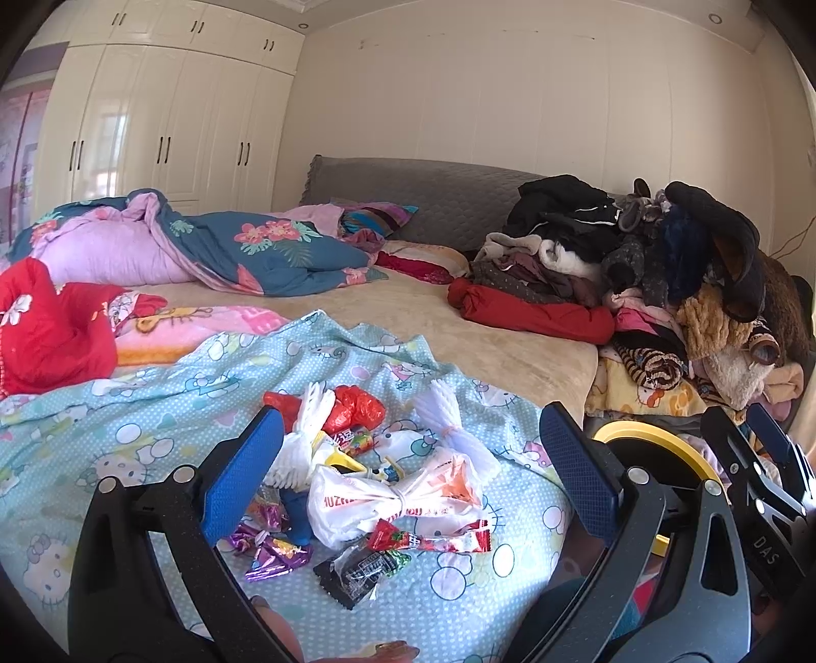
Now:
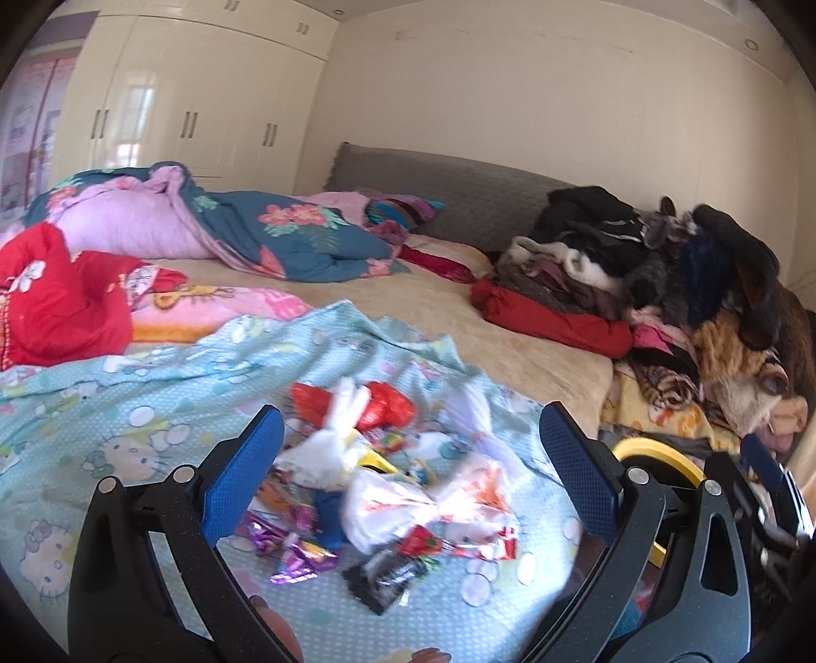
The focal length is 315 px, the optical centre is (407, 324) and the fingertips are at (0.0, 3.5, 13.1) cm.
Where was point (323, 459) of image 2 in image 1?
[290, 460]
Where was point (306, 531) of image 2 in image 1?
[276, 529]
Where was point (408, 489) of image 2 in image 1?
[371, 485]
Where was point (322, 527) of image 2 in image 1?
[291, 525]
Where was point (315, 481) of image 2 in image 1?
[283, 482]
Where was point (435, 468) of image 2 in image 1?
[406, 466]
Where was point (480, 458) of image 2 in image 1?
[447, 452]
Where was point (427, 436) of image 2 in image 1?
[398, 434]
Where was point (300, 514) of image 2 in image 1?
[269, 513]
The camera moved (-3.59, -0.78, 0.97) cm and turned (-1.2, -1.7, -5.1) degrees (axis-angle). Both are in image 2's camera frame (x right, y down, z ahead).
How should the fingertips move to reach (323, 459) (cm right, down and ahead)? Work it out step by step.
Match in image 1: (290, 460)
Lens distortion: too large to triangulate
Estimated depth: about 23.7 cm
Right of the camera: about -6.9 cm
Down from the camera: about 11.1 cm
Offset = (right, down, depth) - fingertips = (-6.9, 11.1, 23.7) - (0.0, 3.5, 13.1) = (-6.9, 7.6, 10.6) cm
Would closing now pinch that exact spot? no
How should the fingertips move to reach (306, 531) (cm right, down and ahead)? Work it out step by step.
Match in image 1: (276, 529)
Lens distortion: too large to triangulate
Estimated depth: about 19.4 cm
Right of the camera: about -7.8 cm
Down from the camera: about 15.9 cm
Offset = (right, down, depth) - fingertips = (-7.8, 15.9, 19.4) - (0.0, 3.5, 13.1) = (-7.8, 12.4, 6.3) cm
Would closing now pinch that exact spot? no
